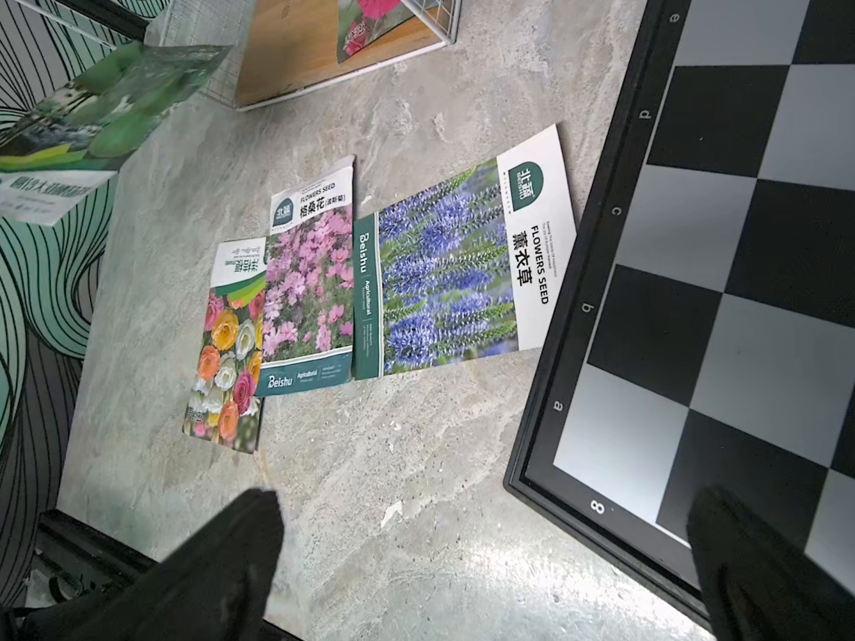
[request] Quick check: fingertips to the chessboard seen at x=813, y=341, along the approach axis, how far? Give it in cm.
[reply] 5.0 centimeters.
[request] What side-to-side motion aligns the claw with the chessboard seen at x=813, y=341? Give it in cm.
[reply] 10.6 centimeters right.
